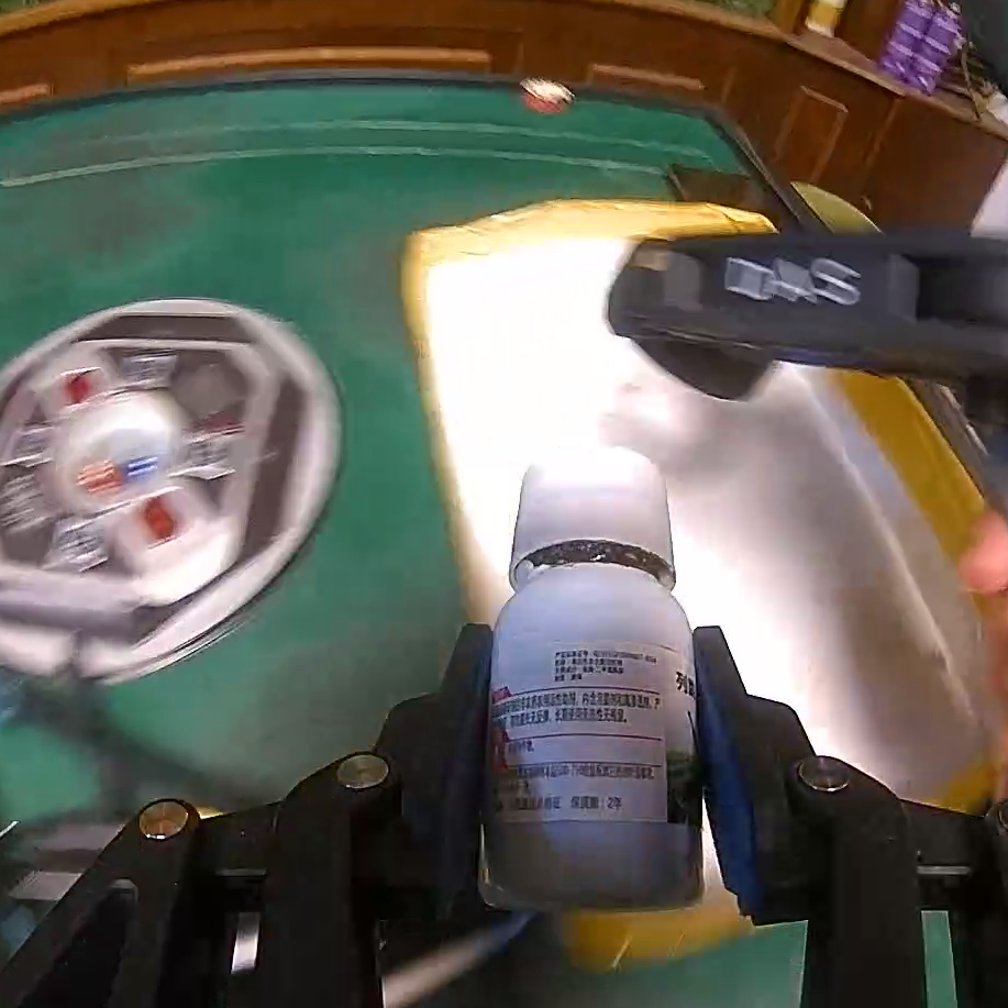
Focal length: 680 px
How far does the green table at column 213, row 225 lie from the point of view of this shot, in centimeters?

31.0 centimeters.

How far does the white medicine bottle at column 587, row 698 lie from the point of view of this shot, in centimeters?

9.1 centimeters.

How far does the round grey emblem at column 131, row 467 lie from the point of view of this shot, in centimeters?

21.0 centimeters.

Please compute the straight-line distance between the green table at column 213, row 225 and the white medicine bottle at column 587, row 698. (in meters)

0.340 meters.

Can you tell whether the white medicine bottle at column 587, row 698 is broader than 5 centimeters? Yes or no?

No.

